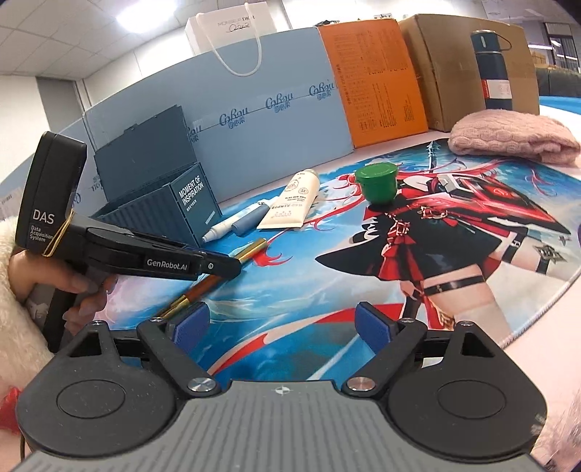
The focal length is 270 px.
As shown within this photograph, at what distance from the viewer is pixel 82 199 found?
0.445 meters

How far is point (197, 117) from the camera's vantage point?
429mm

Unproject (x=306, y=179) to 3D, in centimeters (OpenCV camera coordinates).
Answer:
(3.4, -8.0, 34.7)

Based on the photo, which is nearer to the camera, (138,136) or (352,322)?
(352,322)

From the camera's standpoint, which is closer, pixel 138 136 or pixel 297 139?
pixel 138 136

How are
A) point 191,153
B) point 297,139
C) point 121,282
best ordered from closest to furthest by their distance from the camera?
point 121,282
point 191,153
point 297,139

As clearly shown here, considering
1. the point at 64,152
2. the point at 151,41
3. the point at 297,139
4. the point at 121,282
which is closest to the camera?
the point at 64,152

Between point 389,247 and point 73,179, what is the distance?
0.791ft

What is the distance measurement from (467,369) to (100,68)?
500.9cm

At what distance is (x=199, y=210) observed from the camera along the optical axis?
1.175ft

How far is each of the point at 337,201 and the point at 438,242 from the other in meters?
0.156

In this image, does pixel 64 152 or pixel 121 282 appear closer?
pixel 64 152

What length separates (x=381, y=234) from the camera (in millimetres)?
241

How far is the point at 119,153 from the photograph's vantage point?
39.6cm

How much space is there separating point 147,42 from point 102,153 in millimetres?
4252

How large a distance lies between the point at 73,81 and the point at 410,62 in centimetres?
474.9

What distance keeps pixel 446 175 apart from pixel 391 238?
15.8 centimetres

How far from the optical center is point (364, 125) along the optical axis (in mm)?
535

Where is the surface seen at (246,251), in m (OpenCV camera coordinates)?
(-0.035, 0.011, 0.281)

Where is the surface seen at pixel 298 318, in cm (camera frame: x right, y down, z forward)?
(1.3, 5.4, 18.4)

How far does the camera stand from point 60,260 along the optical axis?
135 millimetres

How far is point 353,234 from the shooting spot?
0.257 meters

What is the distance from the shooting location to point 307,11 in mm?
3055
